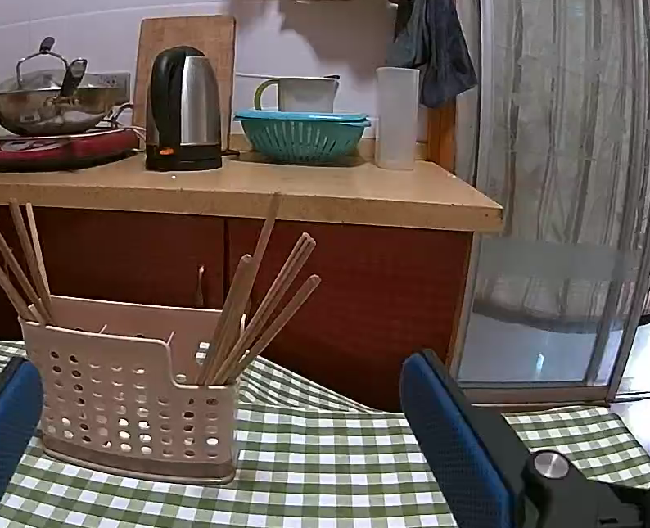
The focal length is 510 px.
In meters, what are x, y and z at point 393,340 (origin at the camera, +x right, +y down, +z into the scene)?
(0.111, 0.120, 0.793)

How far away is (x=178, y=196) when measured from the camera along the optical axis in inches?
27.91

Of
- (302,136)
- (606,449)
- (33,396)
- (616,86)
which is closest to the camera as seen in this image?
(33,396)

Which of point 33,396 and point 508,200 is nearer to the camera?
point 33,396

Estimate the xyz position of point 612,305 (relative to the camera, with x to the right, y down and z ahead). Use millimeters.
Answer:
(1010, 157, 1535)

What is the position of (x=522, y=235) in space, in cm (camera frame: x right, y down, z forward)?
(66.5, -8.4, 158.7)

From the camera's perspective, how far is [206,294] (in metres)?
0.772

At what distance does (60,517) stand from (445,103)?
3.817 feet

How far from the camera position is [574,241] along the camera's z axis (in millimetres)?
1576

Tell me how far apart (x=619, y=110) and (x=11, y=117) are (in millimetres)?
1775

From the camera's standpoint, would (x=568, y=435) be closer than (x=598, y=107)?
Yes

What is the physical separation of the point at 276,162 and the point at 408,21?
0.471 metres

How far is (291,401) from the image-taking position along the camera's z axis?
24.90 inches

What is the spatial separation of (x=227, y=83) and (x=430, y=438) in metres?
1.189

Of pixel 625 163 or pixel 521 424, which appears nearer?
pixel 521 424

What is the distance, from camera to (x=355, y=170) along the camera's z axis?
3.247 ft

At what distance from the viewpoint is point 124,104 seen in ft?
3.948

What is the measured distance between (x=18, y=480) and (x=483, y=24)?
1.407m

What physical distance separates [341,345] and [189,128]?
46.1 centimetres

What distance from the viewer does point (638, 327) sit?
5.406 ft

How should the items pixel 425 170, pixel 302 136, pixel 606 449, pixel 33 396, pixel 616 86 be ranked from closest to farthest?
pixel 33 396, pixel 606 449, pixel 302 136, pixel 425 170, pixel 616 86

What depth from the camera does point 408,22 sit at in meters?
1.092

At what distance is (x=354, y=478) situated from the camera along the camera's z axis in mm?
432
